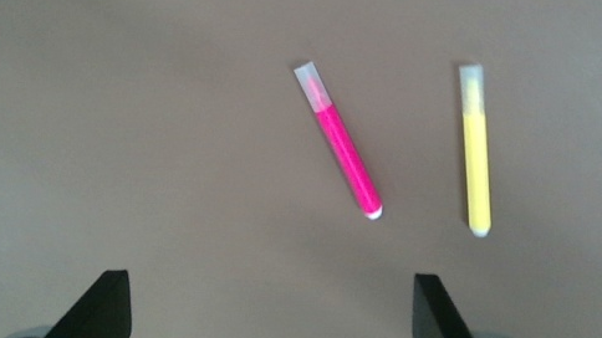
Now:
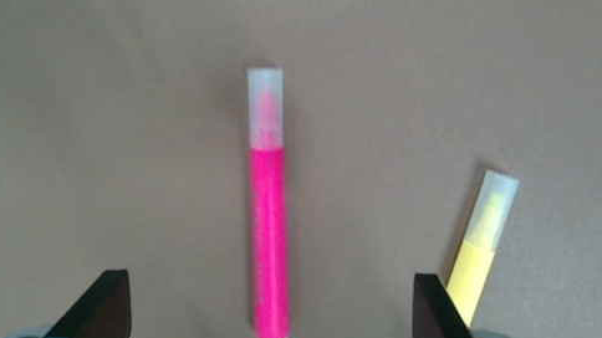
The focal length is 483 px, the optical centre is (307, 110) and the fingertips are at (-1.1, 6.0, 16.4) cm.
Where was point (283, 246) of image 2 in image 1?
[357, 159]
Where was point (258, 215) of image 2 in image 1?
[334, 147]
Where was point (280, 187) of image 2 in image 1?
[340, 127]
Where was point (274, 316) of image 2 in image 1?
[367, 197]
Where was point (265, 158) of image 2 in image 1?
[324, 115]
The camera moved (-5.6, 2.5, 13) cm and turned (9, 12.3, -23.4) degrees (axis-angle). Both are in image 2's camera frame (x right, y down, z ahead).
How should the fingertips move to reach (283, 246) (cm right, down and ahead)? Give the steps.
Same point in image 1: (357, 159)
Lens distortion: small
Without the rotation = (357, 159) rotated by (-9, -12.3, 23.4) degrees = (215, 231)
Shift in x = 215 - 283 = -68 px
Pixels from centre = 215 - 307 = -92 px
Depth = (focal length × move right - pixels from centre × move ahead) / shift = (483 × (-5.6) - (-92) × 13) / (-68) = (-2704.8 - (-1196)) / (-68) = -1508.8 / (-68) = 22.2 cm
Right of the camera = (x - centre x) × depth / focal length = (283 - 307) × 22.2 / 483 = -1.1 cm
Down from the camera = (y - centre y) × depth / focal length = (246 - 110) × 22.2 / 483 = 6.3 cm
Offset = (right, down, depth) - fingertips = (-1.1, 6.3, 22.2) - (-1.1, 6.0, 16.4) = (0.0, 0.3, 5.8) cm
Is that point where the fingertips would close? no
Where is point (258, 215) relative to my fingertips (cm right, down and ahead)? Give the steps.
Same point in image 1: (334, 147)
Lens distortion: small
Without the rotation = (334, 147) rotated by (-9, -12.3, 23.4) degrees = (198, 211)
Shift in x = 198 - 258 = -60 px
Pixels from centre = 198 - 307 = -109 px
Depth = (focal length × move right - pixels from centre × move ahead) / shift = (483 × (-5.6) - (-109) × 13) / (-60) = (-2704.8 - (-1417)) / (-60) = -1287.8 / (-60) = 21.5 cm
Right of the camera = (x - centre x) × depth / focal length = (258 - 307) × 21.5 / 483 = -2.2 cm
Down from the camera = (y - centre y) × depth / focal length = (215 - 110) × 21.5 / 483 = 4.7 cm
Offset = (right, down, depth) - fingertips = (-2.2, 4.7, 21.5) - (-1.1, 6.0, 16.4) = (-1.1, -1.3, 5.1) cm
Is that point where the fingertips would close? no
